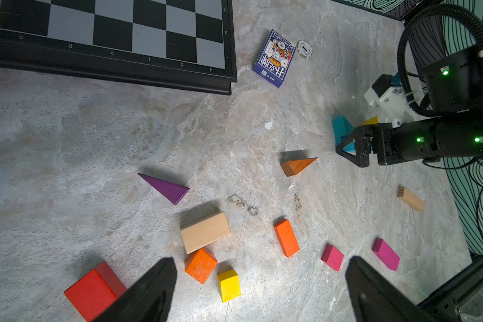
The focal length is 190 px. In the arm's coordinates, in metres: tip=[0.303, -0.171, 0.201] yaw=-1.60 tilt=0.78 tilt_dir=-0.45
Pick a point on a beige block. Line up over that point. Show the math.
Beige block: at (205, 231)
Going straight down, the gripper lands at: (213, 229)
Gap right in the image ≈ -0.010 m
Gap up in the image ≈ -0.002 m
Image right, in the arm's axes = (cos(yaw), sin(yaw)) = (cos(-1.60), sin(-1.60)) = (-0.029, -1.000)
Image up, in the arm's axes = (-sin(yaw), cos(yaw)) = (1.000, -0.029)
Move = gap right × image right + gap up × image up = -0.010 × (-0.029, -1.000) + (-0.002) × (1.000, -0.029) = (-0.002, 0.010) m
Target = tip + move = (0.303, -0.171) + (-0.002, 0.010) = (0.301, -0.161) m
Distance to move = √((-0.002)² + 0.010²) = 0.010 m
Lined up already (within 0.02 m)? 0.010 < 0.02, so yes
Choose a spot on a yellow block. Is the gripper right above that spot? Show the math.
Yellow block: at (228, 285)
Going straight down, the gripper lands at: (213, 229)
Gap right in the image ≈ 0.024 m
Gap up in the image ≈ -0.066 m
Image right, in the arm's axes = (cos(yaw), sin(yaw)) = (cos(-1.60), sin(-1.60)) = (-0.029, -1.000)
Image up, in the arm's axes = (-sin(yaw), cos(yaw)) = (1.000, -0.029)
Move = gap right × image right + gap up × image up = 0.024 × (-0.029, -1.000) + (-0.066) × (1.000, -0.029) = (-0.067, -0.022) m
Target = tip + move = (0.303, -0.171) + (-0.067, -0.022) = (0.236, -0.193) m
Distance to move = √((-0.067)² + (-0.022)²) = 0.071 m
Lined up (within 0.02 m)? 0.071 ≥ 0.02, so no
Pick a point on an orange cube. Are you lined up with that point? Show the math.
Orange cube: at (200, 265)
Going straight down, the gripper lands at: (213, 229)
Gap right in the image ≈ -0.013 m
Gap up in the image ≈ -0.039 m
Image right, in the arm's axes = (cos(yaw), sin(yaw)) = (cos(-1.60), sin(-1.60)) = (-0.029, -1.000)
Image up, in the arm's axes = (-sin(yaw), cos(yaw)) = (1.000, -0.029)
Move = gap right × image right + gap up × image up = -0.013 × (-0.029, -1.000) + (-0.039) × (1.000, -0.029) = (-0.039, 0.014) m
Target = tip + move = (0.303, -0.171) + (-0.039, 0.014) = (0.264, -0.157) m
Distance to move = √((-0.039)² + 0.014²) = 0.041 m
Lined up (within 0.02 m)? 0.041 ≥ 0.02, so no
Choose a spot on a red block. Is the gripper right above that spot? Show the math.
Red block: at (95, 291)
Going straight down, the gripper lands at: (213, 229)
Gap right in the image ≈ -0.117 m
Gap up in the image ≈ -0.051 m
Image right, in the arm's axes = (cos(yaw), sin(yaw)) = (cos(-1.60), sin(-1.60)) = (-0.029, -1.000)
Image up, in the arm's axes = (-sin(yaw), cos(yaw)) = (1.000, -0.029)
Move = gap right × image right + gap up × image up = -0.117 × (-0.029, -1.000) + (-0.051) × (1.000, -0.029) = (-0.048, 0.118) m
Target = tip + move = (0.303, -0.171) + (-0.048, 0.118) = (0.255, -0.053) m
Distance to move = √((-0.048)² + 0.118²) = 0.127 m
Lined up (within 0.02 m)? 0.127 ≥ 0.02, so no
